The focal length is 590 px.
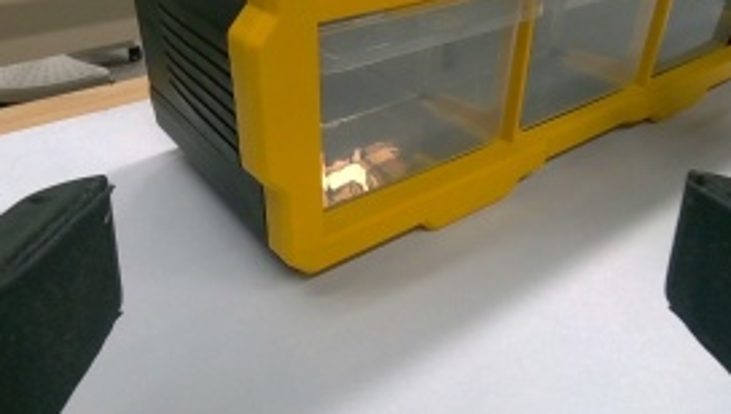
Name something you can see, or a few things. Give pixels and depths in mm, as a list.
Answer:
- organizer (407, 41): 216 mm

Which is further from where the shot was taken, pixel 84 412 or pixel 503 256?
pixel 503 256

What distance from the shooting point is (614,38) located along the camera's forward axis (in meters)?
0.327

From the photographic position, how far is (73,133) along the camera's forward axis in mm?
352

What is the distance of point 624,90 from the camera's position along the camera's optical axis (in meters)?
0.354

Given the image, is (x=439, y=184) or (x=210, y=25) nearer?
(x=210, y=25)

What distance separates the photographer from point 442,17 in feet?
0.737

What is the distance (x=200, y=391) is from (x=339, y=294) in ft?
0.222

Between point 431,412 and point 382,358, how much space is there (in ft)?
0.088

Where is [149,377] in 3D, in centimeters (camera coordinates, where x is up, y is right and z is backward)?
(-6.0, -7.7, -20.7)

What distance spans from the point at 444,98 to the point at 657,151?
153mm

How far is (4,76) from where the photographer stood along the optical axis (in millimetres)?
1182

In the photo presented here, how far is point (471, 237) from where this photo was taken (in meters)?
0.275

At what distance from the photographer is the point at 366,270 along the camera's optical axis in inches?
10.10

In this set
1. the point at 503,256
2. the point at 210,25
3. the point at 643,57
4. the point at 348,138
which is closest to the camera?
the point at 210,25

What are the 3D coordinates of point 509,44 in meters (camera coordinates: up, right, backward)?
(0.076, 0.066, -0.270)

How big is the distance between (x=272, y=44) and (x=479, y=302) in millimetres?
133

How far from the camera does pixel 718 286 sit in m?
0.085
